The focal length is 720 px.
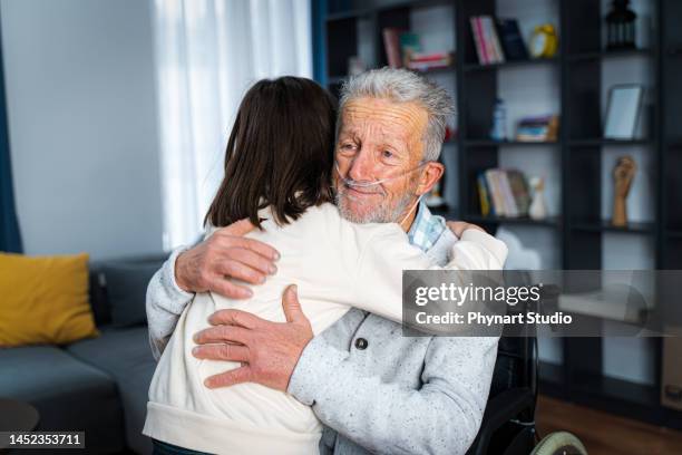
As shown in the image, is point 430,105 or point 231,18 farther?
point 231,18

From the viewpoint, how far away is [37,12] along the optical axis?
391cm

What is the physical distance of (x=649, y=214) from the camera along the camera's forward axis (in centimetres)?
363

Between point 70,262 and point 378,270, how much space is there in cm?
260

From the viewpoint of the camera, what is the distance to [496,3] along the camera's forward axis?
4.13 metres

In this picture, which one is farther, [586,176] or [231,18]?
[231,18]

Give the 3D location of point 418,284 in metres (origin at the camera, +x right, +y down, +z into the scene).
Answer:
(0.14, 0.10, 1.30)

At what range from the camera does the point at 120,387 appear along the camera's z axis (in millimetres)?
2994

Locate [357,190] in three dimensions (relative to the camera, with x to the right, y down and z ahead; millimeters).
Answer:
(31, -72, 1386)

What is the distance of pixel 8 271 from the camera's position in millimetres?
3312

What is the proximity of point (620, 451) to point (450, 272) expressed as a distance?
2171mm

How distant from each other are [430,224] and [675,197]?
2.26 m

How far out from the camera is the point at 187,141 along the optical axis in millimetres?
4410

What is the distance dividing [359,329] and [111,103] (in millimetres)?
3216

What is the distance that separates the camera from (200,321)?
53.8 inches

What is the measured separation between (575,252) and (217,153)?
220cm

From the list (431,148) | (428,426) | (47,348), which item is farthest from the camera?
(47,348)

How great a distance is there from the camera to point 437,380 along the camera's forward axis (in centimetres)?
129

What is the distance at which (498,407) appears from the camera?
1590 mm

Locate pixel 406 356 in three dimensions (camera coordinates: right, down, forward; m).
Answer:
(0.12, 0.24, 1.37)

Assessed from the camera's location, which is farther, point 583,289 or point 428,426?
point 583,289

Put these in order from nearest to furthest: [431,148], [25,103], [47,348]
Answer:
[431,148] → [47,348] → [25,103]

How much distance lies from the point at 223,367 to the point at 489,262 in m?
0.53
